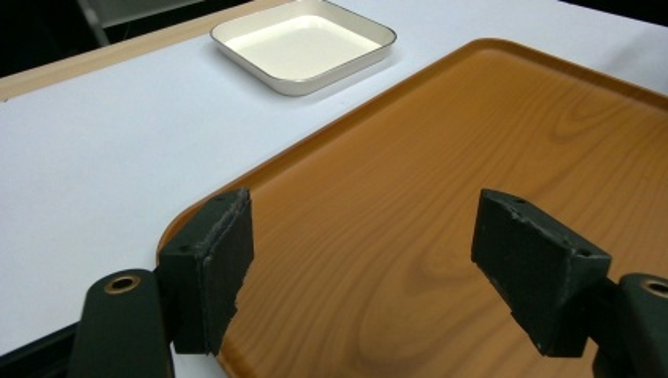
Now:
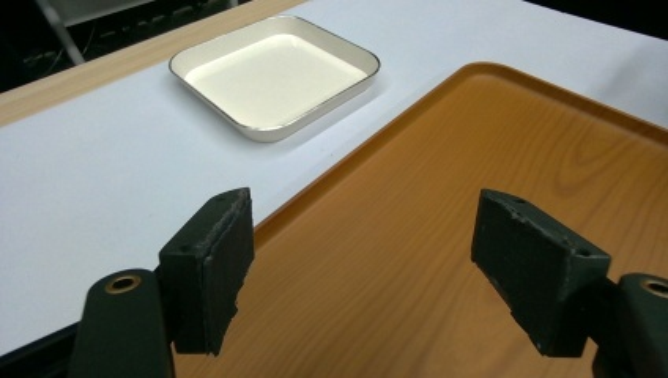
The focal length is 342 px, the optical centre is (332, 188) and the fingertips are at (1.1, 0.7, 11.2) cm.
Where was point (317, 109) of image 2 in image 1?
[339, 69]
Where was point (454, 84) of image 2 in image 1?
[463, 56]
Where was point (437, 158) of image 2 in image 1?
[443, 112]
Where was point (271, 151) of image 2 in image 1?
[298, 103]
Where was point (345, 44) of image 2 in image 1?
[365, 22]
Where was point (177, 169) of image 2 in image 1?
[216, 113]
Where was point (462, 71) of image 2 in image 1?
[470, 45]
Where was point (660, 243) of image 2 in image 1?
[644, 181]
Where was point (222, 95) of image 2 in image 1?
[256, 58]
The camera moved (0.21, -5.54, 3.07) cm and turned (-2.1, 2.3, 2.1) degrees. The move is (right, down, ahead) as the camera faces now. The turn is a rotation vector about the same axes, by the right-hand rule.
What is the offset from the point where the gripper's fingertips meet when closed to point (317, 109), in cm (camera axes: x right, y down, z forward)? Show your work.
Same point in image 1: (339, 69)
Lens distortion: small
Without the rotation = (339, 69) rotated by (2.1, -2.3, -2.1) degrees = (321, 55)
Shift in y = 55 − 109 = -54 px
Pixels from centre = 55 − 188 = -133 px
Depth = (focal length × move down − pixels from centre × move ahead) ÷ shift = (342 × (-5.54) − (-133) × 3.07) ÷ (-54) = (-1894.68 − (-408.31)) ÷ (-54) = -1486.37 ÷ (-54) = 27.5 cm
Right of the camera = (x − centre x) × depth ÷ focal length = (317 − 332) × 27.5 ÷ 342 = -1.2 cm
Down from the camera = (y − centre y) × depth ÷ focal length = (109 − 188) × 27.5 ÷ 342 = -6.4 cm
From the fingertips = (right, down, depth) − fingertips = (-1.2, -6.4, 27.5) − (1.1, 0.7, 11.2) = (-2.3, -7.1, 16.3) cm
Would the fingertips close on that exact spot? no
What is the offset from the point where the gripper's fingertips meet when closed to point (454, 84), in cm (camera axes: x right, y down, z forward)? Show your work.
Same point in image 1: (463, 56)
Lens distortion: small
Without the rotation = (463, 56) rotated by (2.1, -2.3, -2.1) degrees = (444, 39)
Shift in y = 39 − 84 = -45 px
Pixels from centre = 39 − 188 = -149 px
Depth = (focal length × move down − pixels from centre × move ahead) ÷ shift = (342 × (-5.54) − (-149) × 3.07) ÷ (-45) = (-1894.68 − (-457.43)) ÷ (-45) = -1437.25 ÷ (-45) = 31.9 cm
Right of the camera = (x − centre x) × depth ÷ focal length = (454 − 332) × 31.9 ÷ 342 = 11.4 cm
Down from the camera = (y − centre y) × depth ÷ focal length = (84 − 188) × 31.9 ÷ 342 = -9.7 cm
From the fingertips = (right, down, depth) − fingertips = (11.4, -9.7, 31.9) − (1.1, 0.7, 11.2) = (10.3, -10.4, 20.7) cm
Would the fingertips close on that exact spot? no
